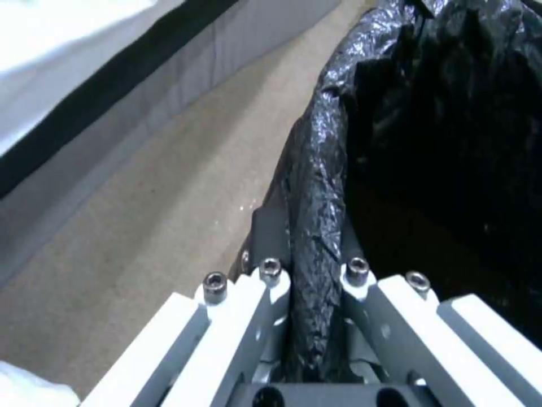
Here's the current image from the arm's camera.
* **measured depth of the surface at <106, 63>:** 33.9 cm
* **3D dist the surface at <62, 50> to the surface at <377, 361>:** 31.3 cm
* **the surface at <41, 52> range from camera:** 23.2 cm
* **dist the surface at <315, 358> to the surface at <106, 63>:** 37.3 cm
